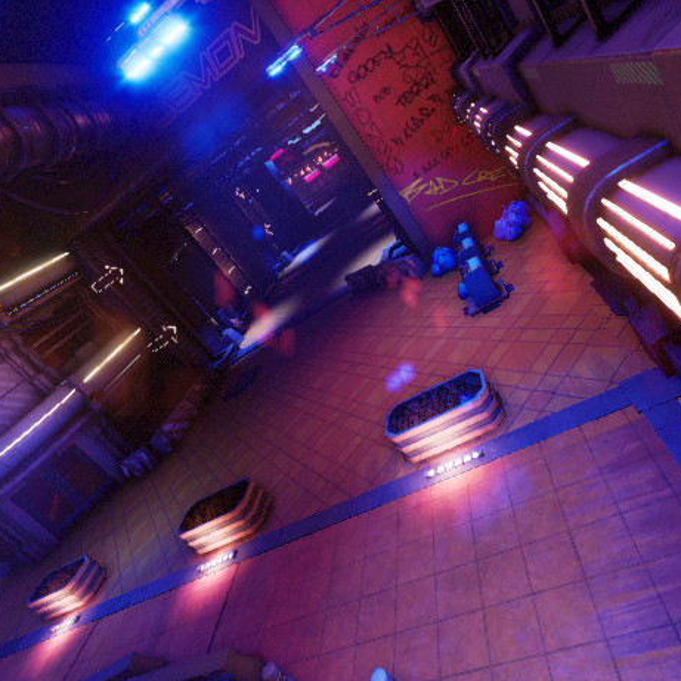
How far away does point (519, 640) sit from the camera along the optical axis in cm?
604

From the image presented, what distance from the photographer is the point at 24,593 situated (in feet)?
57.8

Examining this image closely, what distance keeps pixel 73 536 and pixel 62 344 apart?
307 inches

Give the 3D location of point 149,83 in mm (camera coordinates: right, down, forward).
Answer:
(-7242, -9829, 17362)

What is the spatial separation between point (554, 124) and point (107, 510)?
20.2 meters

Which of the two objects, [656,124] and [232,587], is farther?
[232,587]

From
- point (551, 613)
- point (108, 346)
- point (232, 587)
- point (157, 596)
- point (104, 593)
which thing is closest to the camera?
point (551, 613)

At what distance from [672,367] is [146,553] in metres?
13.8

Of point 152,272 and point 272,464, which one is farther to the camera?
point 152,272

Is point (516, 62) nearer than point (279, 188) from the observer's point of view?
Yes

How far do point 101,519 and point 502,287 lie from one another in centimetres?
1684

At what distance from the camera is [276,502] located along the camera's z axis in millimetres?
11814

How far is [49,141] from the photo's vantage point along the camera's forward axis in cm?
1393

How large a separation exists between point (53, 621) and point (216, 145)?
62.4ft

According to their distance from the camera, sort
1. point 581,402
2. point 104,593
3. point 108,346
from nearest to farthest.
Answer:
point 581,402 < point 104,593 < point 108,346

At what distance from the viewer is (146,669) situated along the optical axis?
9284 mm

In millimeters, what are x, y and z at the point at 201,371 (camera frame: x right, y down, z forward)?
(-7316, 1511, 25239)

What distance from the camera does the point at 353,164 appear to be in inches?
709

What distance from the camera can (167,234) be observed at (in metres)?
28.5

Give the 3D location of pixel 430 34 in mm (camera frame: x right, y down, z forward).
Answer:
(2754, -9387, 13726)

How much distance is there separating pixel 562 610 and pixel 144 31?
305 inches

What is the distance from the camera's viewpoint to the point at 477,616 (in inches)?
259

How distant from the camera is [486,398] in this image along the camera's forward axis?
28.8 feet
